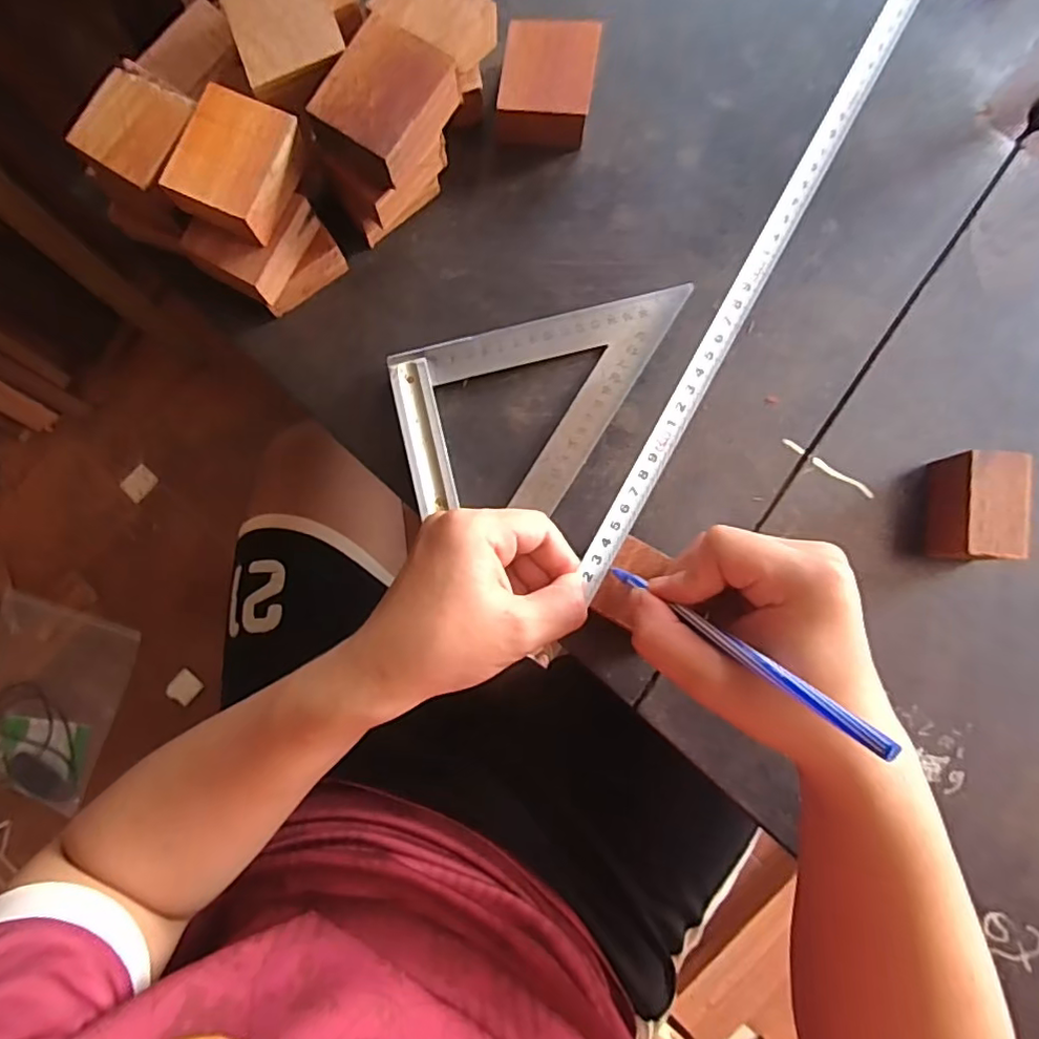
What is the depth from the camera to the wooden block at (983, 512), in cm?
32.9
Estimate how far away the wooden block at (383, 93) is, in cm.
32.7
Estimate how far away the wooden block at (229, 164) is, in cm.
33.3
